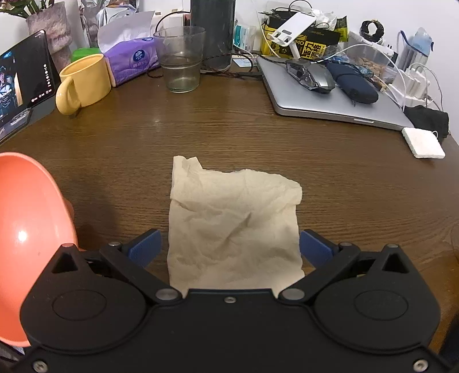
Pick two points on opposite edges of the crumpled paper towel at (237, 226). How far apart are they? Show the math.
Physical size ≈ 11.9 cm
Opposite edges: (168, 226), (298, 227)
Apparent size = √((298 - 168)² + (227 - 226)²) = 130 px
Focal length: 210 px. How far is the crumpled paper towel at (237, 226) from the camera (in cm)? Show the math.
Distance = focal length · physical size / apparent size = 210 · 11.9 / 130 = 19.2 cm
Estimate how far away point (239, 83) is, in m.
0.370
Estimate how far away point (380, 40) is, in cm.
37.0
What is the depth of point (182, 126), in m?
0.285
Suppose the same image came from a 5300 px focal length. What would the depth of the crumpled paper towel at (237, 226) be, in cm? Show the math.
Distance = focal length · physical size / apparent size = 5300 · 11.9 / 130 = 485.2 cm
